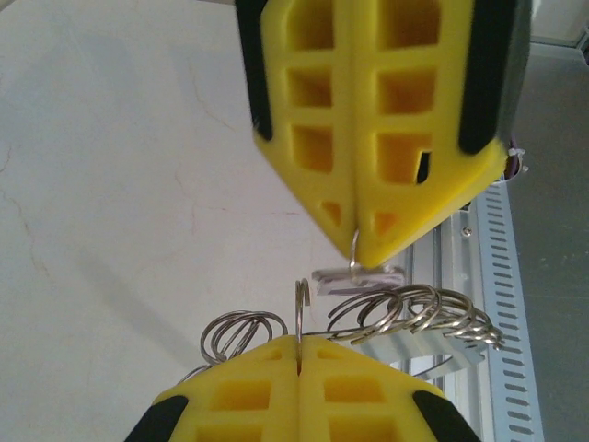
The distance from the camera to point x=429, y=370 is 0.309 m.
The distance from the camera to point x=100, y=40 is 0.589 m.
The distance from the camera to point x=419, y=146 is 0.068 m.
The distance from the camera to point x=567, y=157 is 0.465 m.
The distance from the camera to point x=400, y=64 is 0.060 m.
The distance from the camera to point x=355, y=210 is 0.077 m.
